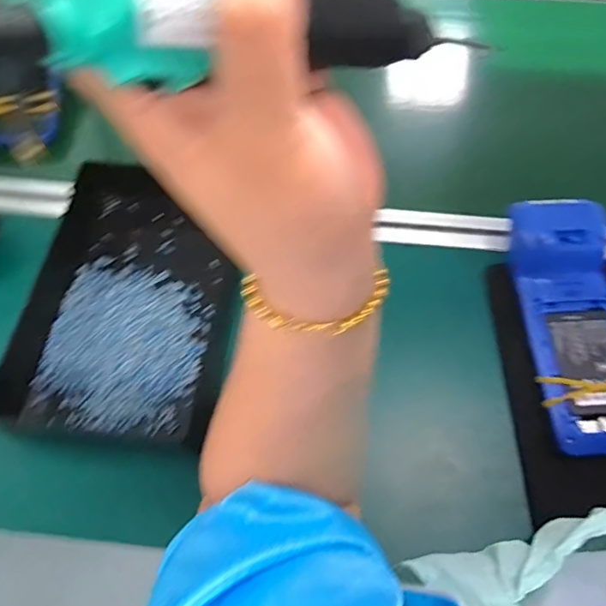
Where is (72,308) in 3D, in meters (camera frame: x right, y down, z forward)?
(-0.207, 0.005, 0.482)

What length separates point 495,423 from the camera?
0.429 meters

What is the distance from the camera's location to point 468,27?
36.67 inches

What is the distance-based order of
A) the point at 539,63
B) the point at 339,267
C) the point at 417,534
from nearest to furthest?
the point at 339,267
the point at 417,534
the point at 539,63

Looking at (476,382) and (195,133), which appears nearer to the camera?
(195,133)

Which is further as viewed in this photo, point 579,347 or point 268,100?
point 579,347

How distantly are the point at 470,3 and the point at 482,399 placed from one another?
0.775 m

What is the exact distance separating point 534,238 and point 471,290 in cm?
7.6

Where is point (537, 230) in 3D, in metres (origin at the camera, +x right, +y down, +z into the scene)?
(0.204, -0.064, 0.445)

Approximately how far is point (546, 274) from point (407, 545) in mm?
254

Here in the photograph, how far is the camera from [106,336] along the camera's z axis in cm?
46.8

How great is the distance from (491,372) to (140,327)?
12.33 inches

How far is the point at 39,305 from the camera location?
45.5 centimetres

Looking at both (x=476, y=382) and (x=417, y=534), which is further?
(x=476, y=382)

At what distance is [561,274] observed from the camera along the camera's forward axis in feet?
1.456

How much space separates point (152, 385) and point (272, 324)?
10.58 inches

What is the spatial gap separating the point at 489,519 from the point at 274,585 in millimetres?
217

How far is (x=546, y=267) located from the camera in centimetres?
44.6

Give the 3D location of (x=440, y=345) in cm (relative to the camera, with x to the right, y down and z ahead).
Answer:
(12.6, 3.8, 47.1)

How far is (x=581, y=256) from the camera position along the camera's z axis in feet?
1.443

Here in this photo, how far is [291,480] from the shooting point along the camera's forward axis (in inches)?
11.42

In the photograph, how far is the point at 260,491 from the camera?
0.284 metres

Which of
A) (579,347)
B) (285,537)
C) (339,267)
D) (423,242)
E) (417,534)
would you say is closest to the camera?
(339,267)
